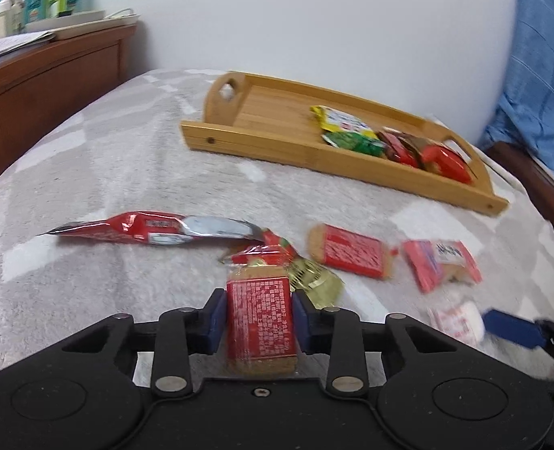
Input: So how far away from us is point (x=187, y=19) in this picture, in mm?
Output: 558 mm
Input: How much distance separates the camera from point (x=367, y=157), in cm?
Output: 27 cm
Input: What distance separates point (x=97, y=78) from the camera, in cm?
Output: 45 cm
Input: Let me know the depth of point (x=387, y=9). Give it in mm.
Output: 529 mm
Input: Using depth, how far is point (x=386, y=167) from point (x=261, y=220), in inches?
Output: 5 in
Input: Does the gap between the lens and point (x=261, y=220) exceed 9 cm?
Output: yes
